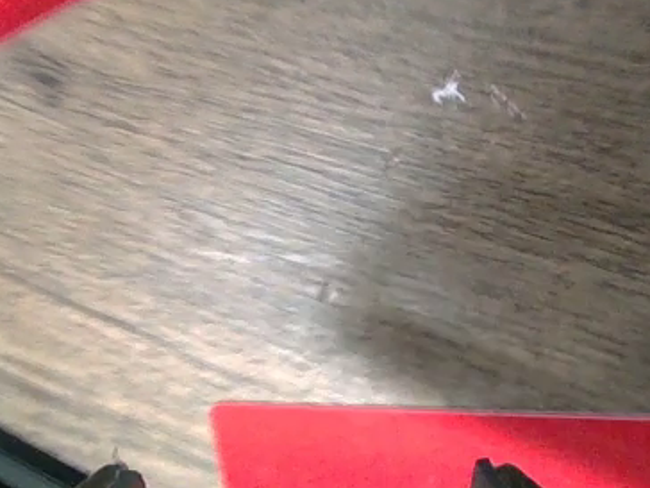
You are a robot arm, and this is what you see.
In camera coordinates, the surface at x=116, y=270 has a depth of 14.1 cm.
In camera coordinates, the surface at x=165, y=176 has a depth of 13.1 cm.
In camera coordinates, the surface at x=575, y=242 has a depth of 10.7 cm.
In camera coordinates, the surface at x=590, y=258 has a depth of 10.7 cm.
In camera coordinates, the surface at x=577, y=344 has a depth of 11.1 cm.
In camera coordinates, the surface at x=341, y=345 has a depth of 12.6 cm.
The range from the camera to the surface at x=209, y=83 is 12.3 cm.
